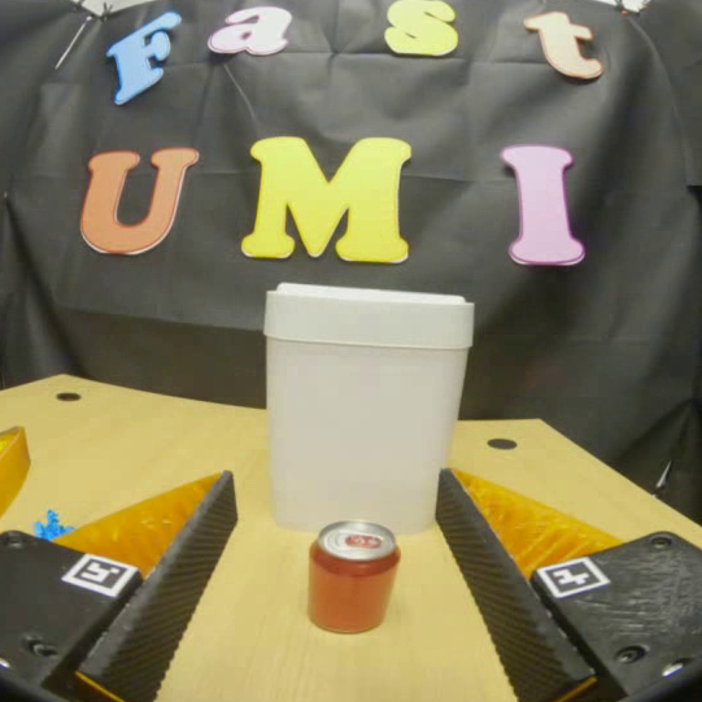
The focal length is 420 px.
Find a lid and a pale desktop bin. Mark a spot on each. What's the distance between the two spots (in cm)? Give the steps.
Lid: pixel (313, 313), depth ≈ 37.2 cm
Pale desktop bin: pixel (370, 345), depth ≈ 37.2 cm
Offset in the image plane ≈ 6.1 cm
Depth offset = 37.2 - 37.2 = 0.0 cm
Total distance = √(offset in the image plane² + depth offset²) = √(6.1² + 0.0²) = 6.1 cm
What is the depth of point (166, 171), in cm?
89.0
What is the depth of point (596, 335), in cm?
77.2
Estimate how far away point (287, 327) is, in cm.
37.5
